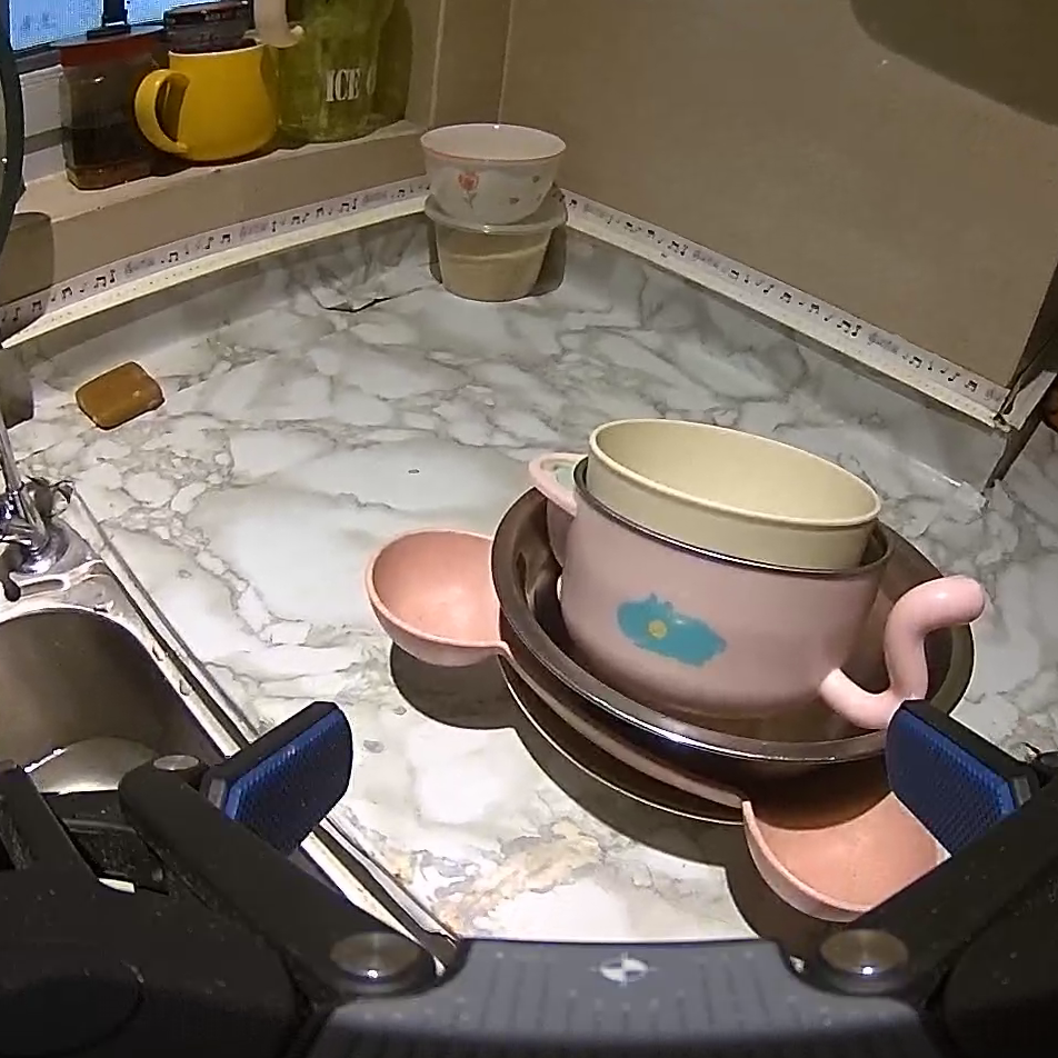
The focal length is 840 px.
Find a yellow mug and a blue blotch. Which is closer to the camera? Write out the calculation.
Yellow mug: pixel (226, 102), depth ≈ 49.0 cm
Blue blotch: pixel (651, 624), depth ≈ 27.5 cm
Comparison: 27.5 < 49.0
Closer: blue blotch
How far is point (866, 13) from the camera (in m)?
0.458
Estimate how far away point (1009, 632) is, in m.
0.441
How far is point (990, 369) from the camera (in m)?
0.519
